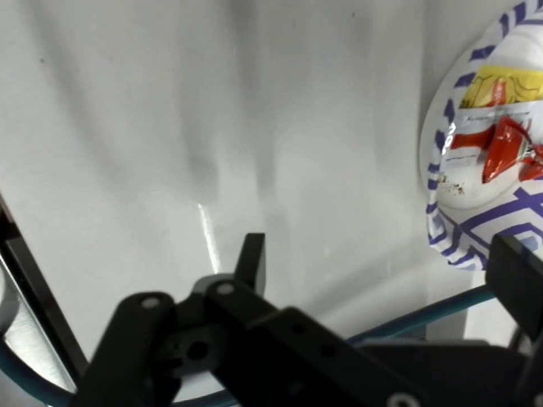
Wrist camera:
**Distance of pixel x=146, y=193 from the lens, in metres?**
approximately 0.168 metres

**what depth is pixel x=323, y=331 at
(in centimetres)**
approximately 8.9 centimetres

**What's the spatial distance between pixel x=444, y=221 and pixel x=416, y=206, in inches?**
approximately 0.9 inches

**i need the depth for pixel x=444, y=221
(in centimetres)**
approximately 21.5 centimetres

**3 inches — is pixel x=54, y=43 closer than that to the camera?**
nope

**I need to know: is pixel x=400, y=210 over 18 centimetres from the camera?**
yep

